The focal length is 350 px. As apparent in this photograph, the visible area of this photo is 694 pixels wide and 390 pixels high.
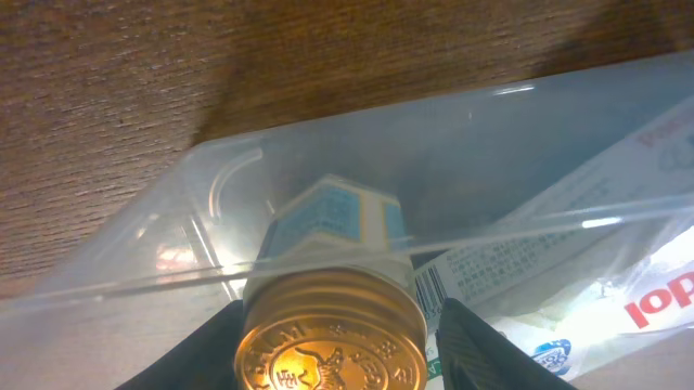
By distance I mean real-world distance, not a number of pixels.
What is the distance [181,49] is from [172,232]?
0.200 feet

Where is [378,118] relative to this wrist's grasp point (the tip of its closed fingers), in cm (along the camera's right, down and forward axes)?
(1.0, -5.6, 0.6)

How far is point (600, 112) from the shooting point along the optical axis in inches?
3.96

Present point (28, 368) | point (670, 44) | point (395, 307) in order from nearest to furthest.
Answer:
point (395, 307), point (670, 44), point (28, 368)

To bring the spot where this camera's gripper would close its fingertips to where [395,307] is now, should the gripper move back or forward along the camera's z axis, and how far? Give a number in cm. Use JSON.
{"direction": "back", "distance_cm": 2.5}

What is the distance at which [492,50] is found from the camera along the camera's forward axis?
0.303 ft

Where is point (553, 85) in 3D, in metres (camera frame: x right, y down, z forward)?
(0.057, -0.031, 0.097)

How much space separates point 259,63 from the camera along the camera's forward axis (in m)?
0.09

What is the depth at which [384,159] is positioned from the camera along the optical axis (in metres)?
0.11

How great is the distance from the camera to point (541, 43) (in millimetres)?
92

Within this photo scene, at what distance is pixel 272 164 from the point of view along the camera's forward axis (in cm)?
10.8

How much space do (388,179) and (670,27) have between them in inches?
3.25

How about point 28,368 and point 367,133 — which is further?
point 28,368

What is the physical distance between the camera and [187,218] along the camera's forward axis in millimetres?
118

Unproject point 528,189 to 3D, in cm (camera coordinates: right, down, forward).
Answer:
(5.8, -0.2, 11.2)

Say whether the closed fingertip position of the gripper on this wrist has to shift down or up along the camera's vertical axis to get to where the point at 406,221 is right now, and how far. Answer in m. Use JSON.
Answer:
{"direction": "up", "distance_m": 0.025}

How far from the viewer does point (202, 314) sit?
0.460 ft

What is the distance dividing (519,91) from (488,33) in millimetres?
19

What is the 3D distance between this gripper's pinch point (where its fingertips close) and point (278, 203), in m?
0.04

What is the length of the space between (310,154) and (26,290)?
125 mm

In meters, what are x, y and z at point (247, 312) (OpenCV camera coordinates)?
(-0.021, 0.024, 0.074)

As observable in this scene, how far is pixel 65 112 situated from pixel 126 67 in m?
0.02

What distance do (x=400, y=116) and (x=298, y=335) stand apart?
0.07 metres

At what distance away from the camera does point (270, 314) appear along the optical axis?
6.7 cm

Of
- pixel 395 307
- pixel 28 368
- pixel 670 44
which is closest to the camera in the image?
pixel 395 307

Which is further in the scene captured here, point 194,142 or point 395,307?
point 194,142

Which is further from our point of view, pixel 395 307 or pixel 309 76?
pixel 309 76
